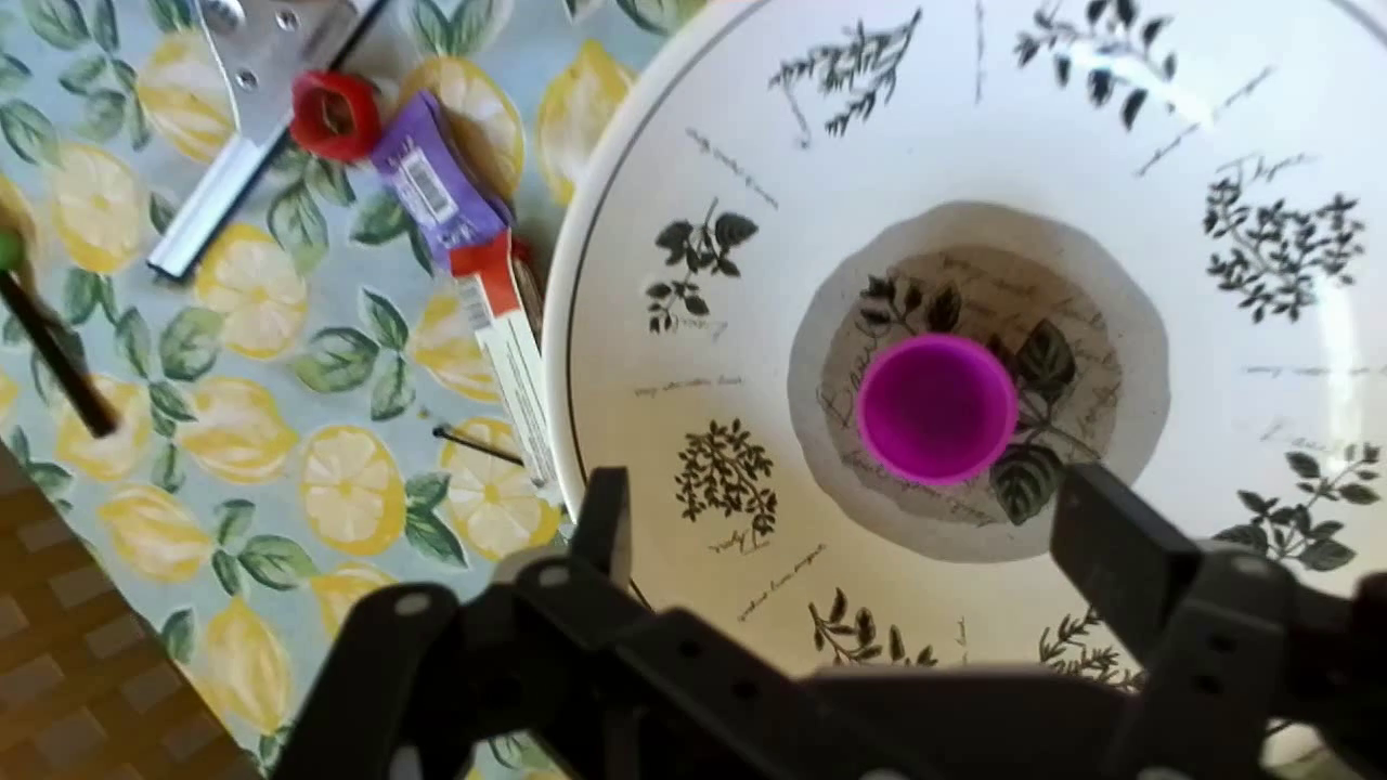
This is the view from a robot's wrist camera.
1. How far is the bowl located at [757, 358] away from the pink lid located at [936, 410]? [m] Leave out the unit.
0.080
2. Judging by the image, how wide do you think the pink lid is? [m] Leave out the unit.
0.063
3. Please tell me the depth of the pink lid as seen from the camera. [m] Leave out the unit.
0.324
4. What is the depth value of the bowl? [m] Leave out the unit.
0.353
